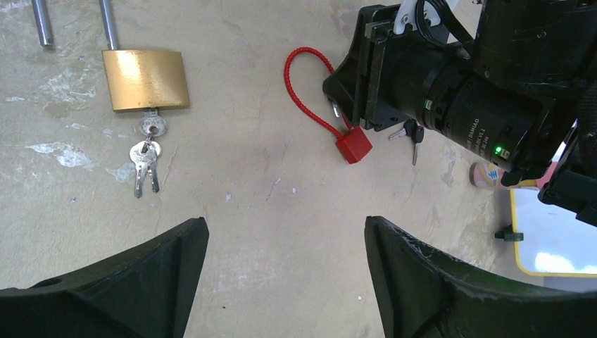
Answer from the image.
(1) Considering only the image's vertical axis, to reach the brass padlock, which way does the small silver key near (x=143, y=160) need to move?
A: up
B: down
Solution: A: up
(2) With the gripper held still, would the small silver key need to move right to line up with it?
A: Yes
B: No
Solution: A: Yes
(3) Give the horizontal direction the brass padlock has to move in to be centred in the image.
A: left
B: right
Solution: B: right
